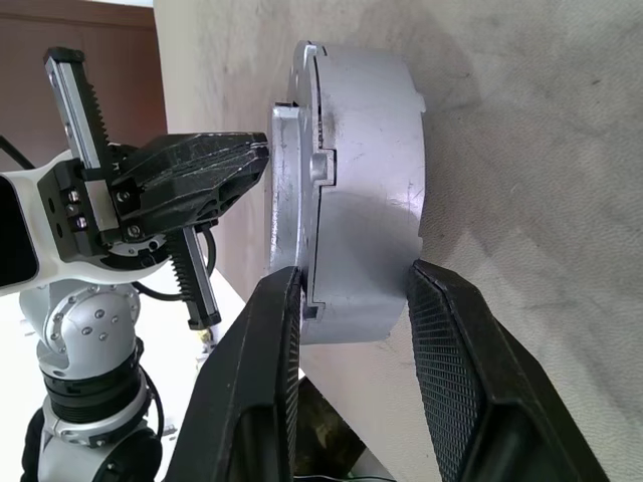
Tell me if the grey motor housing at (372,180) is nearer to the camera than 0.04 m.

Nope

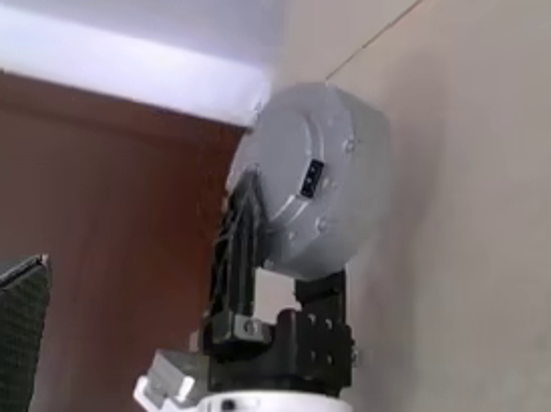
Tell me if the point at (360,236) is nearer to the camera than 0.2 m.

Nope

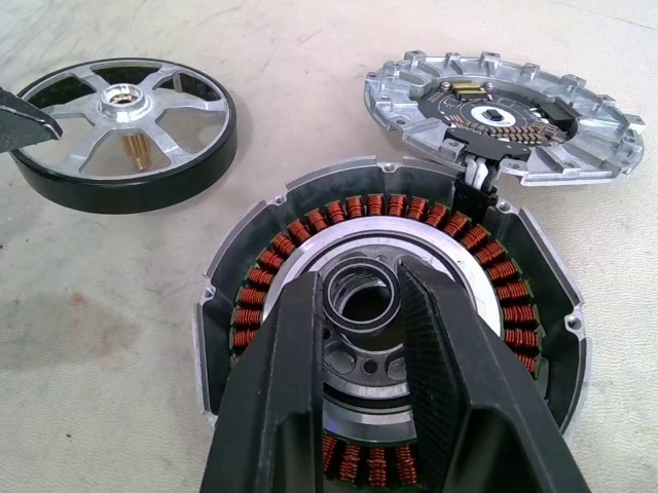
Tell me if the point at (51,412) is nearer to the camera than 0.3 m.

Yep

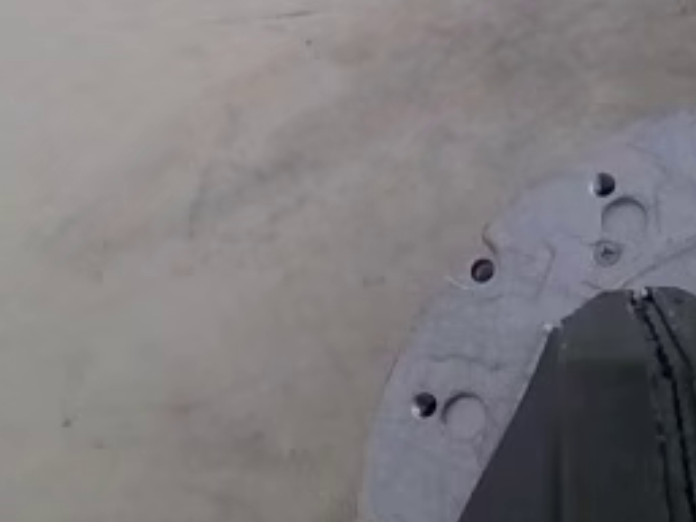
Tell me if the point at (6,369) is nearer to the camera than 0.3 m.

Yep

